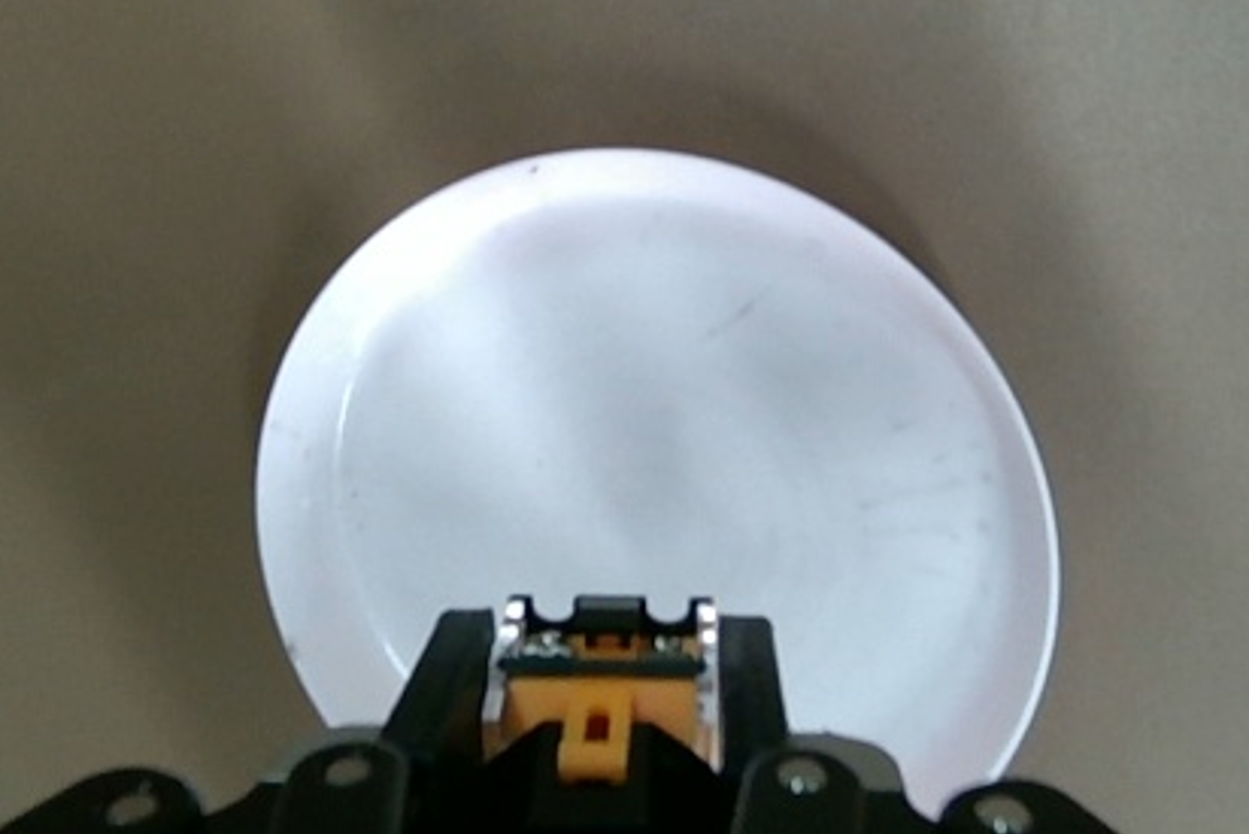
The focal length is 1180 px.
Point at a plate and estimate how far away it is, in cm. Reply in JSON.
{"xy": [656, 407], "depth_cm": 27.3}
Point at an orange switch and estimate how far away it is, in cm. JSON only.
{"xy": [598, 686], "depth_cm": 13.5}
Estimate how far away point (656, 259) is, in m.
0.27
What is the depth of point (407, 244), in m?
0.27
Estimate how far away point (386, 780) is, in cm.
11.5
